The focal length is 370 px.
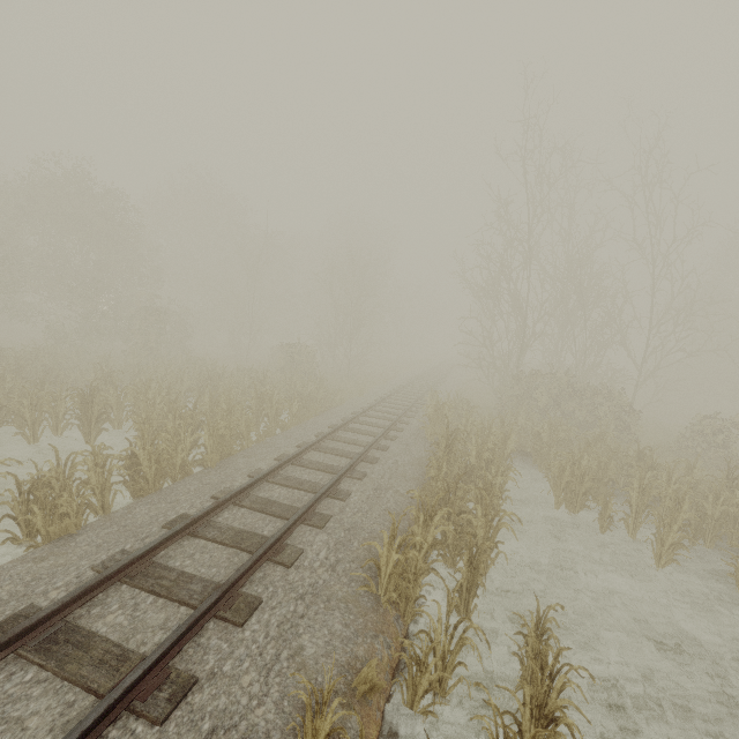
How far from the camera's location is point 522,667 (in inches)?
194

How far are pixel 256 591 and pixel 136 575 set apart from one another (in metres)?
1.70

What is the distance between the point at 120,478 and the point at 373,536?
731 cm

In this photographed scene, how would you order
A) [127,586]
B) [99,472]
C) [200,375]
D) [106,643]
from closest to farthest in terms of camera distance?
[106,643] < [127,586] < [99,472] < [200,375]

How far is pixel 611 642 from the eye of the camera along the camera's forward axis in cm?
620

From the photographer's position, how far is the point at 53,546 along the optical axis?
596 cm

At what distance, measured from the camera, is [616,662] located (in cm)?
582

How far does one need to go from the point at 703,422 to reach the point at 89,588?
20.7 meters

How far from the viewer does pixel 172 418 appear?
1192 centimetres

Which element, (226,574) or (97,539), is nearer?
(226,574)

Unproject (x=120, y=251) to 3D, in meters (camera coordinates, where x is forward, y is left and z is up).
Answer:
(24.69, 16.63, 7.91)

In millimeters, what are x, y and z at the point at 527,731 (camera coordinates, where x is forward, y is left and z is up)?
(3910, -1668, -3831)

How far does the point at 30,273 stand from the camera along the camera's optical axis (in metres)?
22.5

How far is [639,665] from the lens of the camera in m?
5.80

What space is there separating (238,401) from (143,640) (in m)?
10.6

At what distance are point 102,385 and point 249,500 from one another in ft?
31.6

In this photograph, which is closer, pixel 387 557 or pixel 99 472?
pixel 387 557

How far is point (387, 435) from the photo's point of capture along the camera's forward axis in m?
13.1

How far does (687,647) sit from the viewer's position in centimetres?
625

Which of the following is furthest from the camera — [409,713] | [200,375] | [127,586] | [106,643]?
[200,375]

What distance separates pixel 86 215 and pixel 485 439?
81.4 ft
